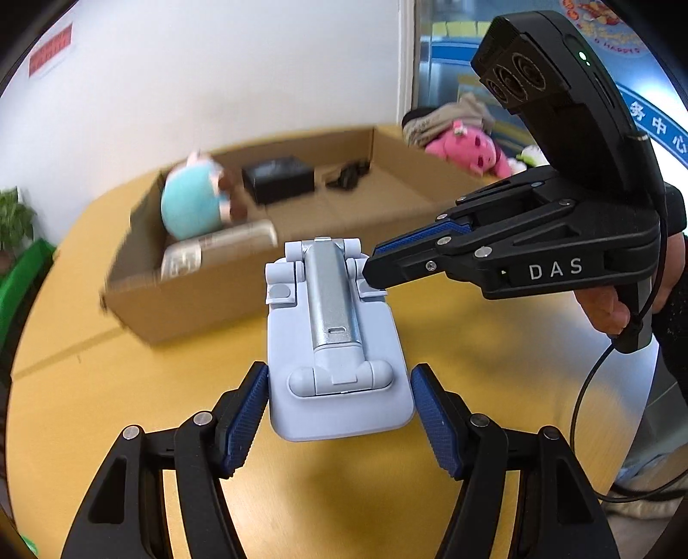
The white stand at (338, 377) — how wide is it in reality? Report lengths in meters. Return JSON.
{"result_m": 0.059}

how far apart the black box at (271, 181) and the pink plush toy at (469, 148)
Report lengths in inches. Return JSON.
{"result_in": 17.8}

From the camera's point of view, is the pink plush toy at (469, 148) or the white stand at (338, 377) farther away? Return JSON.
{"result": "pink plush toy"}

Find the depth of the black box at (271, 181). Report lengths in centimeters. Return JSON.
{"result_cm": 37.1}

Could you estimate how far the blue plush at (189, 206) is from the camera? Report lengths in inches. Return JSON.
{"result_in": 11.0}

